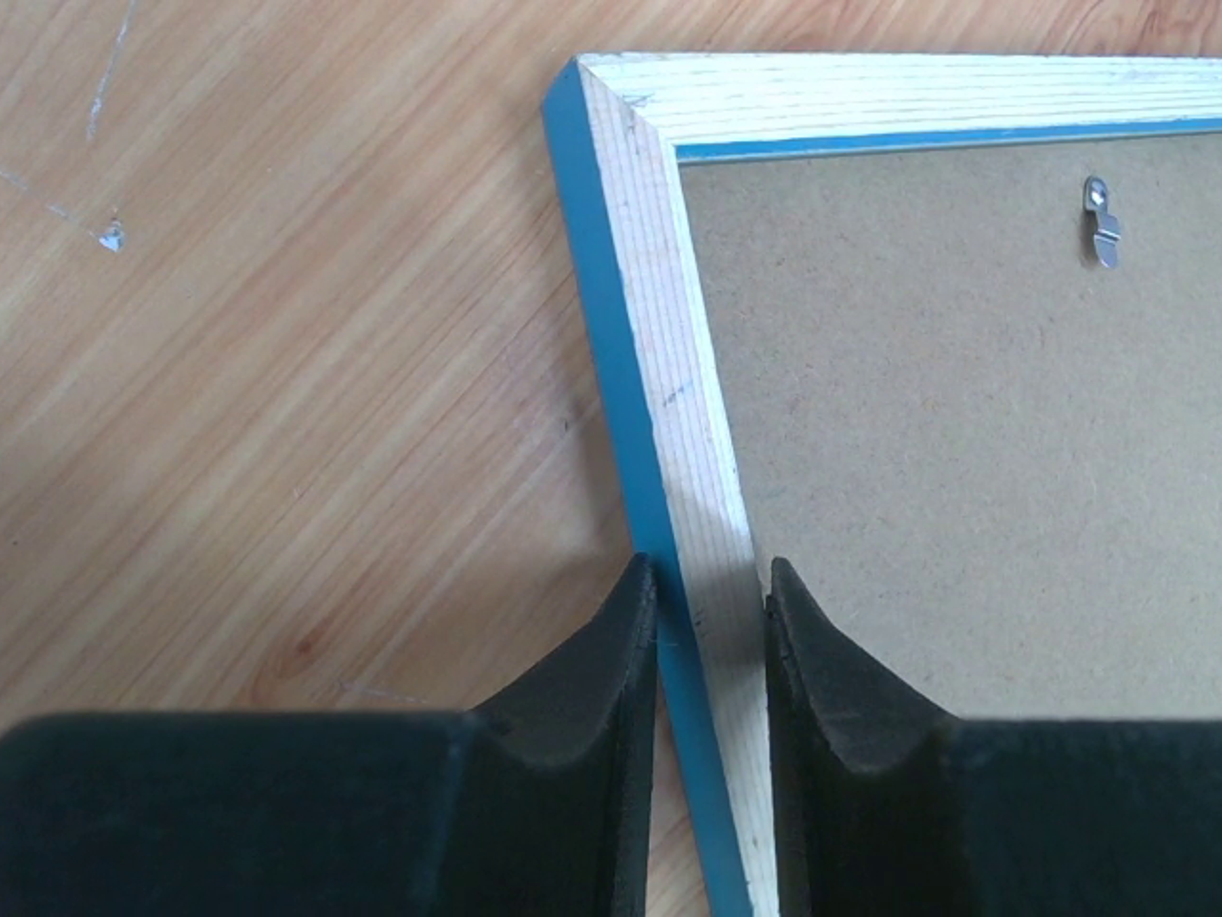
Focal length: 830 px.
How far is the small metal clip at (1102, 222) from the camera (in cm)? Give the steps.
True size ≈ 2.2 cm
Edges: (1092, 176), (1113, 265)
Size in pixels = √((1113 − 1092)² + (265 − 176)²) = 91 px
Depth = focal length × true size ÷ size in pixels = 830 × 2.2 ÷ 91 = 20.1 cm
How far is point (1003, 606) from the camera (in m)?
0.18
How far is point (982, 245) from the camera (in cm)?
18.4
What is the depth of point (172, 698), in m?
0.12
